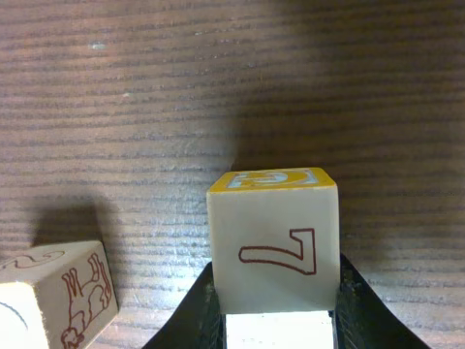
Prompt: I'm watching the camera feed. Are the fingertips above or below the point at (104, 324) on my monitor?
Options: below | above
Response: above

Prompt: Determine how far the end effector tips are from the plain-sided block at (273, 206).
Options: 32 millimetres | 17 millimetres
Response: 32 millimetres

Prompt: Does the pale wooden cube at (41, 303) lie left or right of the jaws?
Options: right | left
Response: left

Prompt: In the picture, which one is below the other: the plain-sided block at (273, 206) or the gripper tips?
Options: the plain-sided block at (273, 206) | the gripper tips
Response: the gripper tips

